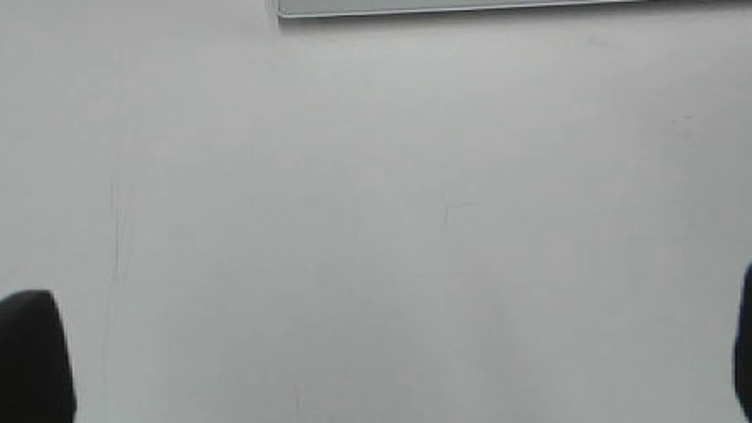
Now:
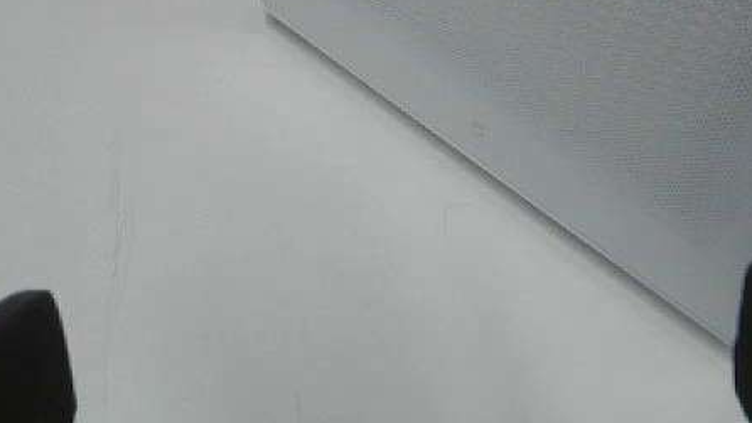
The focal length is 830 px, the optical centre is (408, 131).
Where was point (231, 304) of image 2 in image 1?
[231, 304]
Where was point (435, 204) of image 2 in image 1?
[435, 204]
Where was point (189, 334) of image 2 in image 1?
[189, 334]
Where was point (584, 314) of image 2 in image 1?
[584, 313]
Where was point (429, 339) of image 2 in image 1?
[428, 339]
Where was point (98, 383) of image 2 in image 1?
[97, 383]
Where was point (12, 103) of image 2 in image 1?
[11, 103]
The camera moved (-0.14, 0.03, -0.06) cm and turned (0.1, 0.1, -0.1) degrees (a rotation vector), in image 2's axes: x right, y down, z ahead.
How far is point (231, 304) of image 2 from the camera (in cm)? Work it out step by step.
Match in image 1: (231, 304)
Lens distortion: small
With the camera's turn undone = (231, 304) rotated by (-0.1, -0.1, 0.1) degrees = (229, 305)
Parallax in x = 229 - 231 = -2 px, too small to triangulate
Depth by eye ≈ 40.9 cm
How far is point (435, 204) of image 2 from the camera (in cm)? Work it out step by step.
Match in image 1: (435, 204)
Lens distortion: small
With the camera's turn undone = (435, 204) rotated by (-0.1, -0.1, 0.1) degrees = (433, 206)
Parallax in x = 433 - 435 = -2 px, too small to triangulate
Depth by eye ≈ 45.8 cm
